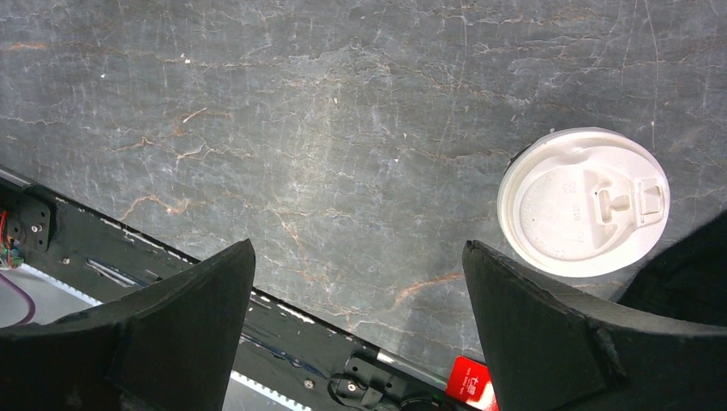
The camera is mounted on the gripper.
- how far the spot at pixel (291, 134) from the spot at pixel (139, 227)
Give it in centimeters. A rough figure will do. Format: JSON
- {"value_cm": 23}
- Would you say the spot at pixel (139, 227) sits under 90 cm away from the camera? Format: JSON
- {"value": true}
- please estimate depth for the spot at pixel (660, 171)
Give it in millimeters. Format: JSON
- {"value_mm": 197}
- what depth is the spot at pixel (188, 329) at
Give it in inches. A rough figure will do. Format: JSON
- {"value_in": 4}
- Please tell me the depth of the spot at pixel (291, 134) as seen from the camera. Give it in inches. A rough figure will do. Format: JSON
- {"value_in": 14}
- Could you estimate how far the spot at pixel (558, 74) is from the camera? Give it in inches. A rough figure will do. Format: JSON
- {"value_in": 12}
